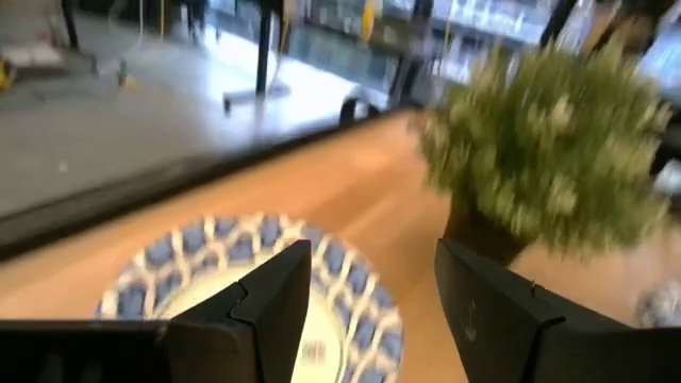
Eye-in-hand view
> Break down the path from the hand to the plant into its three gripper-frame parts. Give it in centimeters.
right by 11.9, up by 1.1, forward by 12.9
